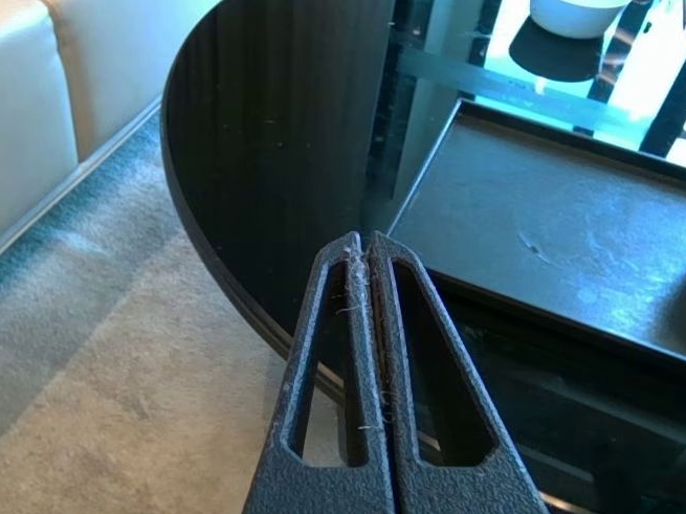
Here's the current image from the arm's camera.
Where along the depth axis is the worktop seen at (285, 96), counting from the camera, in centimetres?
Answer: 67.9 centimetres
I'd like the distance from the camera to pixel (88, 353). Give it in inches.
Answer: 38.1 inches
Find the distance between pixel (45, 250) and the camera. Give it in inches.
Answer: 43.5 inches
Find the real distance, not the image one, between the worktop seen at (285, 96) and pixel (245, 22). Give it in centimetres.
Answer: 15.4 centimetres
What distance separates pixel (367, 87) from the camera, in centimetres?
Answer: 71.1 centimetres
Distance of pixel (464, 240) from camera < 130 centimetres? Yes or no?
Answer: yes
